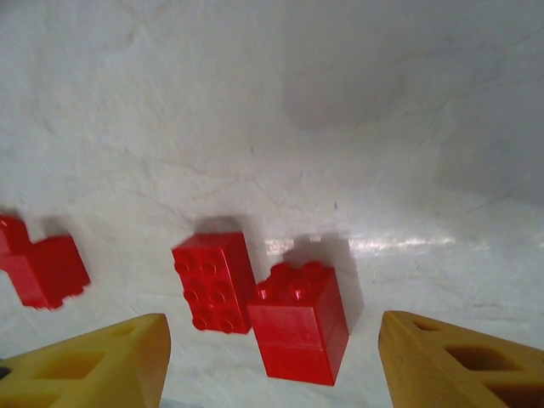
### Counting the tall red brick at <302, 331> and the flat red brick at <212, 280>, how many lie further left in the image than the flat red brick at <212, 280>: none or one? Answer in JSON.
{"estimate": "none"}

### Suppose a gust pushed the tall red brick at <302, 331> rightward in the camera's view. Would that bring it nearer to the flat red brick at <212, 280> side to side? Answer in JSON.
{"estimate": "no"}

